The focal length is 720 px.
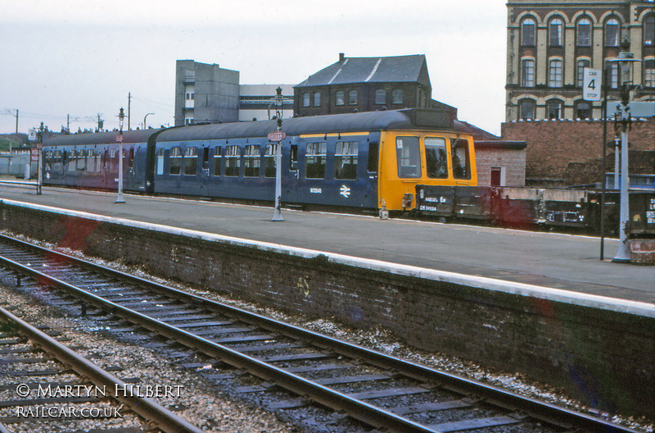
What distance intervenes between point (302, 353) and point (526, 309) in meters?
2.53

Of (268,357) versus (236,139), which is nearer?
(268,357)

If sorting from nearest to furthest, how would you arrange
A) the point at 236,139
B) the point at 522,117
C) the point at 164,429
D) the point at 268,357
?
the point at 164,429, the point at 268,357, the point at 236,139, the point at 522,117

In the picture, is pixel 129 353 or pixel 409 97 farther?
pixel 409 97

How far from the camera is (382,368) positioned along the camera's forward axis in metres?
7.34

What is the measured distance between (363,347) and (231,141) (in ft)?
67.8

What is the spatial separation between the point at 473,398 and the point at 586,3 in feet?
187

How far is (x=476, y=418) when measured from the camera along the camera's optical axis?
19.1ft

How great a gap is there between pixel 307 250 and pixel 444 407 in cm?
450

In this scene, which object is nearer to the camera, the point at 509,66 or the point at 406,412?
the point at 406,412

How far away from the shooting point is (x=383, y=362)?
7.35m

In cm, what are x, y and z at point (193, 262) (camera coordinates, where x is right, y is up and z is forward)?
(-244, -83, 1320)

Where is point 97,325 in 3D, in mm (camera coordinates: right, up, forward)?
(-3064, -1453, 9609)

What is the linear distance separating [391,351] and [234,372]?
2.03 metres

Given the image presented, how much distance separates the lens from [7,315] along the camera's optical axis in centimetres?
935

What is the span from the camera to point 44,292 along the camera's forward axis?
12.3m

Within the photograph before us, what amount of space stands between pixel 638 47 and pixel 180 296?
53921mm

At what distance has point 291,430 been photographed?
18.2 feet

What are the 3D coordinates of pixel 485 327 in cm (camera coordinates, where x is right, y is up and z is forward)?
(161, -114, 740)

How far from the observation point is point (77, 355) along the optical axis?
716 cm

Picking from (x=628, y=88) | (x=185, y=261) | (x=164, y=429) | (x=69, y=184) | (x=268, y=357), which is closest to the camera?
(x=164, y=429)

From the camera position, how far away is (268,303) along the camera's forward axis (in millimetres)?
11078

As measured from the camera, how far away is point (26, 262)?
1605 centimetres
